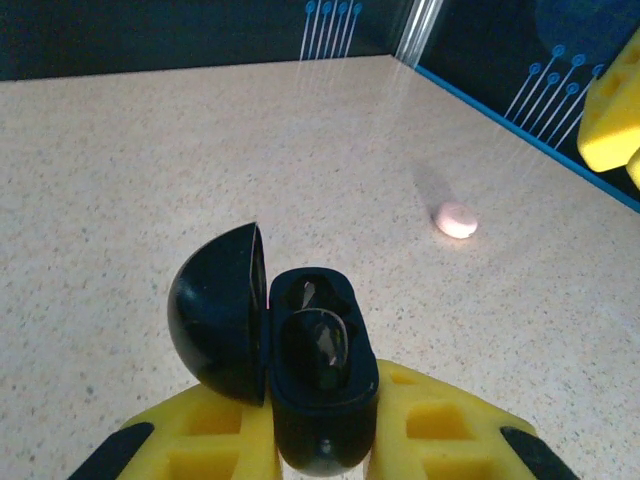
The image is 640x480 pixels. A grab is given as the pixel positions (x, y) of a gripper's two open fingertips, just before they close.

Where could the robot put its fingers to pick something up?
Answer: [[426, 209], [480, 239]]

